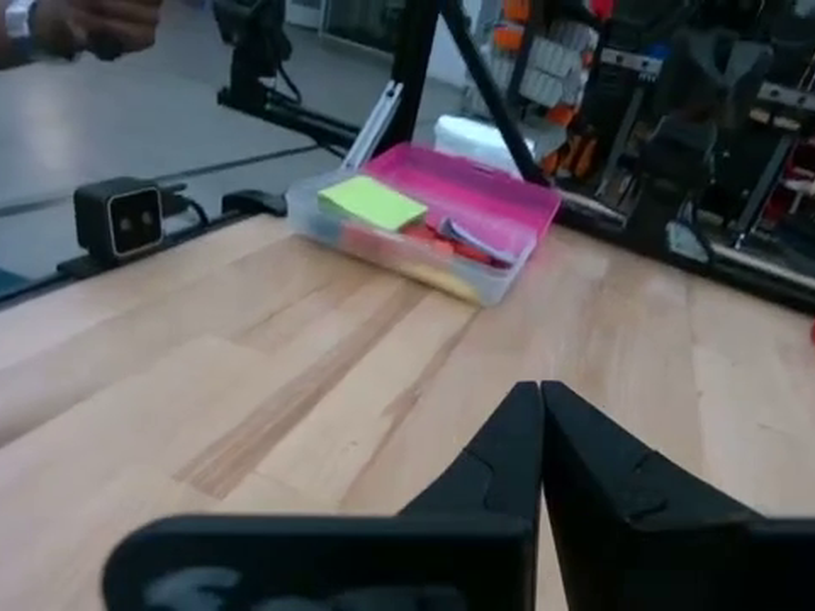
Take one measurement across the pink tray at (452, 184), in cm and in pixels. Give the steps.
True size ~ 21.9 cm
Opposite edges: (373, 160), (553, 220)
Size in the image = sqrt((553 - 373)**2 + (220 - 160)**2) = 190 px
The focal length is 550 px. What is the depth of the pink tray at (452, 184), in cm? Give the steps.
Distance = focal length * true size / size in the image = 550 * 21.9 / 190 = 63.4 cm
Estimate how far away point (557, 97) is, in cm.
263.9
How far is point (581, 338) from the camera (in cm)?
46.9
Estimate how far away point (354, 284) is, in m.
0.444
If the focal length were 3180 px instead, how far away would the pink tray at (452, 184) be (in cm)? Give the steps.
Distance = focal length * true size / size in the image = 3180 * 21.9 / 190 = 366.5 cm
